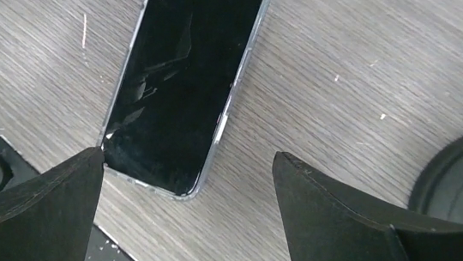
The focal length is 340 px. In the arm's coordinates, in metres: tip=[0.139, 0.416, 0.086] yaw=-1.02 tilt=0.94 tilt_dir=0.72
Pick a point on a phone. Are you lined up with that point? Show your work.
Phone: pixel (205, 5)
Going straight down, the gripper lands at: (209, 155)
Offset right in the picture: about -0.002 m
Offset up in the picture: about 0.093 m
Picture right, in the arm's axes = (cos(yaw), sin(yaw)) = (cos(-1.02), sin(-1.02)) = (0.523, -0.852)
Picture up, in the arm's axes = (-sin(yaw), cos(yaw)) = (0.852, 0.523)
Move = offset right * picture right + offset up * picture up = -0.002 * (0.523, -0.852) + 0.093 * (0.852, 0.523) = (0.078, 0.050) m
New position = tip + move = (0.139, 0.416) + (0.078, 0.050) = (0.217, 0.466) m
Distance to move = sqrt(0.078^2 + 0.050^2) = 0.093 m
Lined up (within 0.02 m)? 0.093 >= 0.02, so no
